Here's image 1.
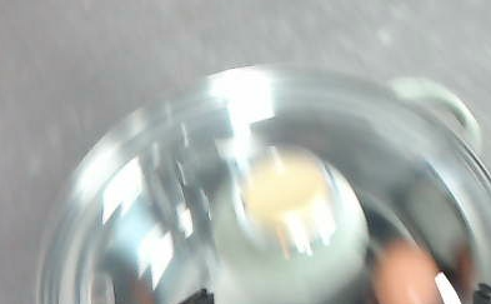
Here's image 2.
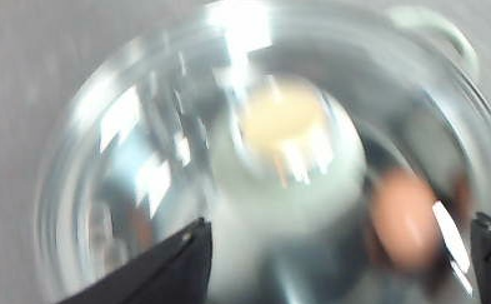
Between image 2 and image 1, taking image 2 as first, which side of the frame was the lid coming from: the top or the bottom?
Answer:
The top.
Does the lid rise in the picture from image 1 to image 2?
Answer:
Yes.
